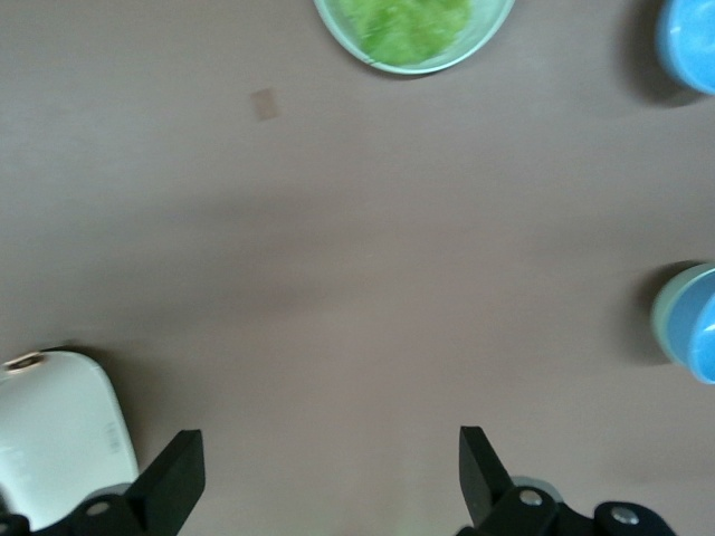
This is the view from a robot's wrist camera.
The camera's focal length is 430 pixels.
For alignment with the green bowl @ 465,41, what lateral step should the arm take? Round it. right 11 cm
So how far away from us is the green bowl @ 465,41 in this picture? Round it. 42 cm
On the wrist camera, does the arm need to shift up or down to be pointed dead at the green bowl @ 465,41? up
